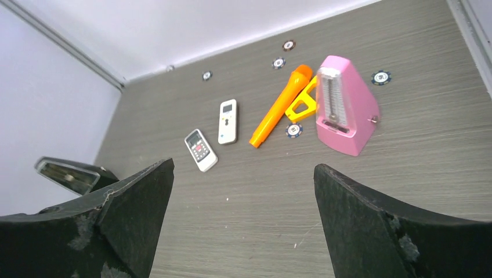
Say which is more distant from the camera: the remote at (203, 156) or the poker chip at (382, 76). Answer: The remote.
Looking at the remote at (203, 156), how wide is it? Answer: Approx. 2.2 in.
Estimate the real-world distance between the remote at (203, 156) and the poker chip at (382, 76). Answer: Approx. 18.2 in.
